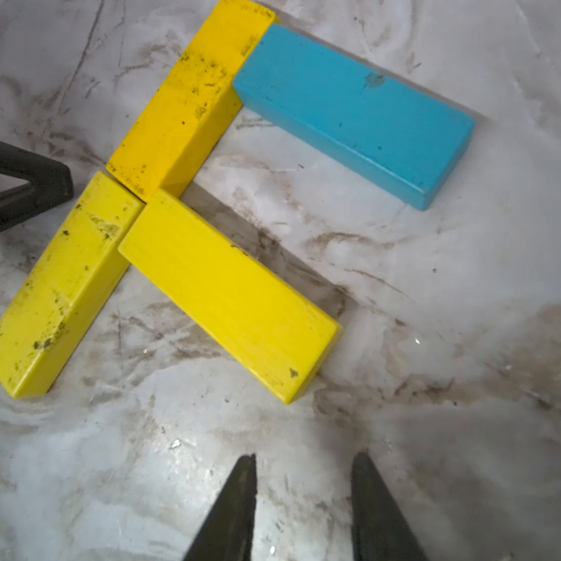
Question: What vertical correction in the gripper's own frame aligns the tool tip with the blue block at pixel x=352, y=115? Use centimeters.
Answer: 8.0 cm up.

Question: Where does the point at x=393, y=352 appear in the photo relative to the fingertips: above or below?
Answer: Above.

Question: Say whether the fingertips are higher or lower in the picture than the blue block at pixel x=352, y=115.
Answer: Lower.

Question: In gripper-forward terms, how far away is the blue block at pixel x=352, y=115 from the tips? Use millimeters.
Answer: 72 mm.

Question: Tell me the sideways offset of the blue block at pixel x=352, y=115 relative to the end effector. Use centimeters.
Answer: 1.6 cm right.

